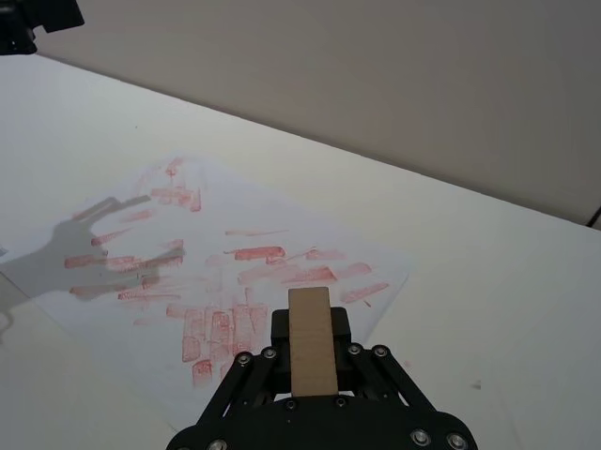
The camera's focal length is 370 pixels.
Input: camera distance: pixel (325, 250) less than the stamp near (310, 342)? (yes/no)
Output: No.
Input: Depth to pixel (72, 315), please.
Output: 0.274 meters.
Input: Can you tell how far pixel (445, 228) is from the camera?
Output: 0.359 meters.
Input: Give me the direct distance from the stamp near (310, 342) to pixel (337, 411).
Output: 0.038 meters.
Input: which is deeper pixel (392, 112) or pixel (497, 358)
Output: Pixel (392, 112).
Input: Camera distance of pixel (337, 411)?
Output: 0.107 meters.
